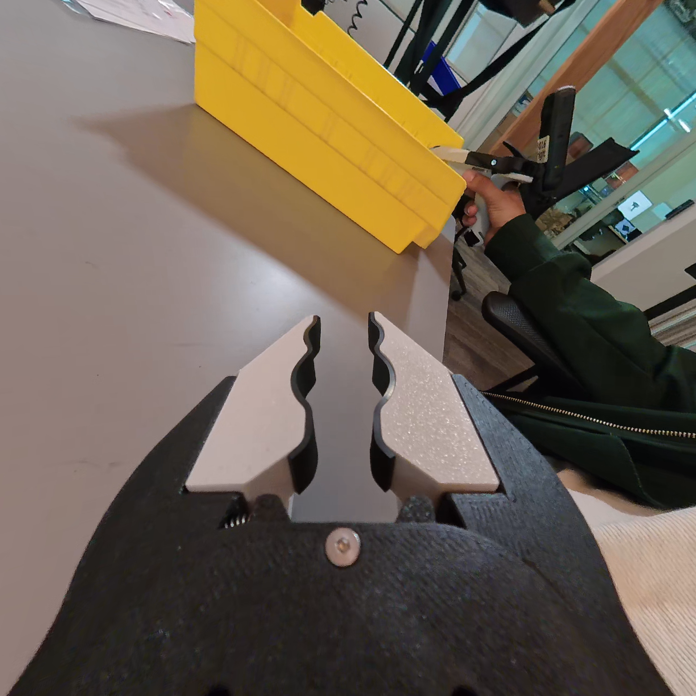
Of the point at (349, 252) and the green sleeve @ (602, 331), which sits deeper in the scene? the green sleeve @ (602, 331)
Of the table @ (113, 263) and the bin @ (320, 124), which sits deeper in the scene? the bin
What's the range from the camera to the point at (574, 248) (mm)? ~4032 mm
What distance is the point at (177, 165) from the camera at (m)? ~0.236 m
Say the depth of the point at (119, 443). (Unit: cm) ~12.4 cm
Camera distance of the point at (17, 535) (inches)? ~3.8 in
